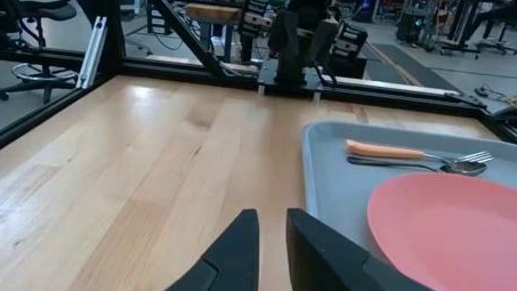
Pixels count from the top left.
The sideways correction needed to align the end effector with the plate at (x=495, y=234) is 0.24m to the right.
Viewed through the wrist-mounted camera, the plate at (x=495, y=234) is displaced vertically from the gripper's boresight by 0.14m down.
The along-axis distance from the fingertips to the plate at (x=495, y=234) works out to 0.22m.
